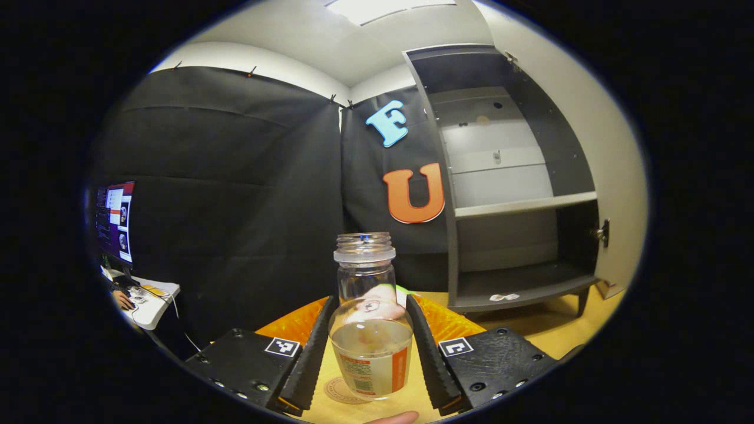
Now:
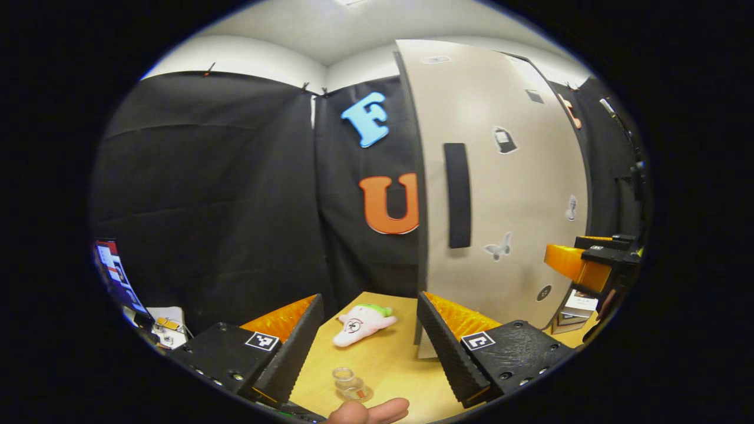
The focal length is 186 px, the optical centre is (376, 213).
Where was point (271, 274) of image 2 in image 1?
[287, 263]
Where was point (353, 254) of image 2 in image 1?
hidden
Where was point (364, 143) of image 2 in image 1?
[386, 144]
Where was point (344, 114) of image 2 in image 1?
[368, 121]
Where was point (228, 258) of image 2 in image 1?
[244, 239]
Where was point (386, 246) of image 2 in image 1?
[409, 236]
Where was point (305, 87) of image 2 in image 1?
[333, 98]
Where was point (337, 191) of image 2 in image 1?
[361, 186]
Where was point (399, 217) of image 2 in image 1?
[421, 205]
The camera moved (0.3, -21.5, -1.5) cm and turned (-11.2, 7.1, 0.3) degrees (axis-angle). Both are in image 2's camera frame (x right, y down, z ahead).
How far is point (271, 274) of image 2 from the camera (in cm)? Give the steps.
In image 1: (287, 263)
Lens distortion: too large to triangulate
Depth by eye ≈ 73.8 cm
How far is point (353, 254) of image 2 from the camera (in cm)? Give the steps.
In image 1: hidden, so can't triangulate
Depth by eye ≈ 90.2 cm
